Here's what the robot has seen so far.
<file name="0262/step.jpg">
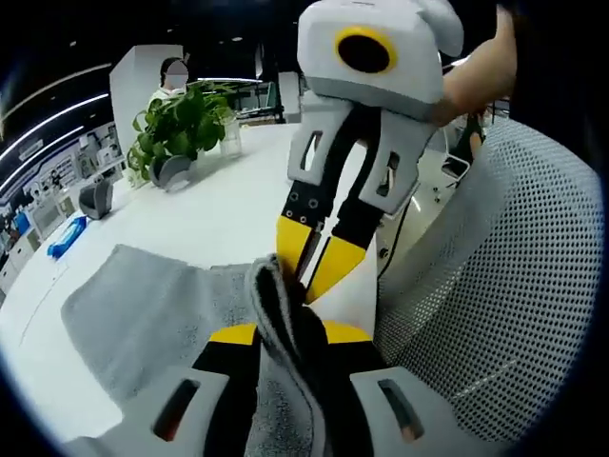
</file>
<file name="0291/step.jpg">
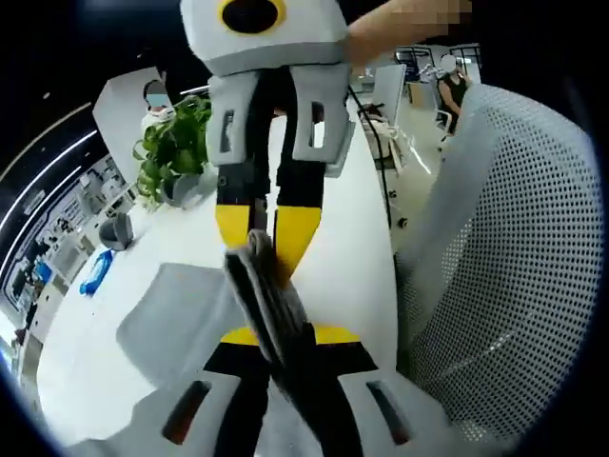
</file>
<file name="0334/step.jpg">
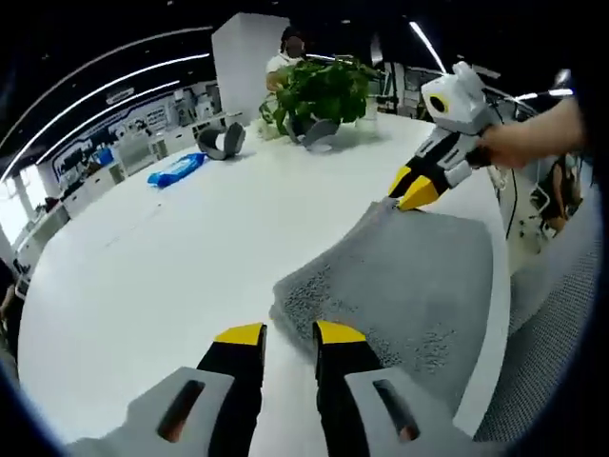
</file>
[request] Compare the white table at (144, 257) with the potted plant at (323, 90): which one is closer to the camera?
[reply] The white table
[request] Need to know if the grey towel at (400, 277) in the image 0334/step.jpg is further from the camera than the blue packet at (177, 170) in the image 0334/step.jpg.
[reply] Nope
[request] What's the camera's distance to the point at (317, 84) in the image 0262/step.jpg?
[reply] 9.5 cm
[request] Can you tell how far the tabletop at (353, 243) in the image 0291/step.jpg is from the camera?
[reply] 24.3 cm
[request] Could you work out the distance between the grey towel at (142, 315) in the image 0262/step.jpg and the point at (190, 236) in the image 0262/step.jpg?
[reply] 14.4 cm
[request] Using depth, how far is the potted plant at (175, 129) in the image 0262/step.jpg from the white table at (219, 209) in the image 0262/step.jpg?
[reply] 33.6 cm
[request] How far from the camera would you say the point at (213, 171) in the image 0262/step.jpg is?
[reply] 53.2 cm
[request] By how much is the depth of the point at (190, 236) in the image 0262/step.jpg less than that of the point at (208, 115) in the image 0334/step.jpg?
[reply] 250.1 cm
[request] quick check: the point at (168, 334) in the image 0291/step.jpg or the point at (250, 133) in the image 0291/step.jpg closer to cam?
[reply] The point at (250, 133) in the image 0291/step.jpg
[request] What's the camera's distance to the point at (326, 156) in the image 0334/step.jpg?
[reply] 46.0 cm
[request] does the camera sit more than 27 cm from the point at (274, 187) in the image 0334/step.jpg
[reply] Yep
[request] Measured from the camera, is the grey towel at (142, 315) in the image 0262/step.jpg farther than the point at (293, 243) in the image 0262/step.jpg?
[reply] Yep
